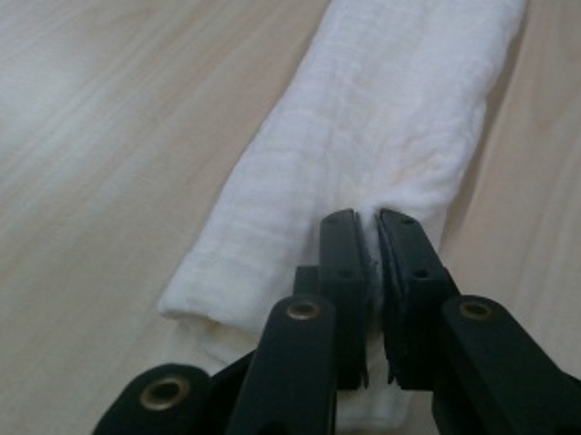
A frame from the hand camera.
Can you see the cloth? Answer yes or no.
yes
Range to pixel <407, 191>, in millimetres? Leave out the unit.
103
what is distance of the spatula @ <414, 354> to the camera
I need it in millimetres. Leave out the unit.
can't see any spatula
